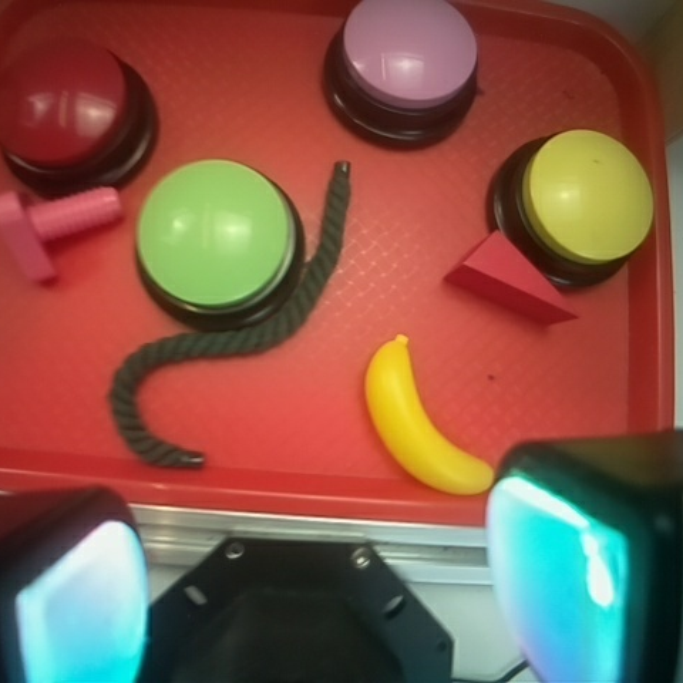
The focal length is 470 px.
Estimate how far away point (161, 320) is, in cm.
24.8
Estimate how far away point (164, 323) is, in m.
0.248
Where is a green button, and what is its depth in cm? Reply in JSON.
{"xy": [218, 226], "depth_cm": 21.9}
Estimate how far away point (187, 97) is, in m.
0.262
